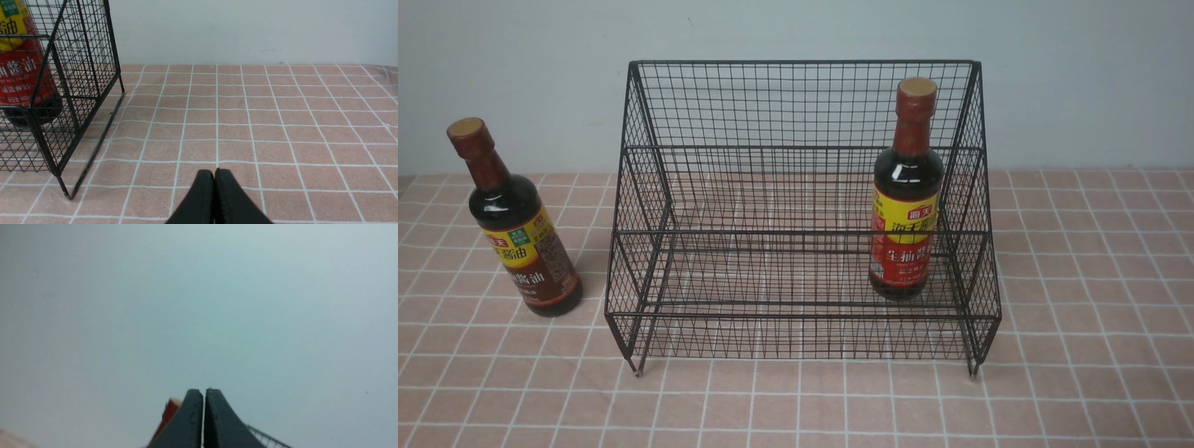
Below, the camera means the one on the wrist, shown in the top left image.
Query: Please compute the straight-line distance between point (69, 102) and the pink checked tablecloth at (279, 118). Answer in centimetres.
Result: Around 29.9 cm
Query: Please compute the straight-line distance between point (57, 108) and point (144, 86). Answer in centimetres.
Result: Around 19.3 cm
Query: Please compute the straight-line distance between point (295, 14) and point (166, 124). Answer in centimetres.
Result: Around 33.7 cm
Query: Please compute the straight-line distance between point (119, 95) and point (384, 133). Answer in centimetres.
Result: Around 42.7 cm
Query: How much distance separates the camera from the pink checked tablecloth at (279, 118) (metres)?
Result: Around 0.445 m
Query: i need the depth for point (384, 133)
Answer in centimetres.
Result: Around 41.1 cm
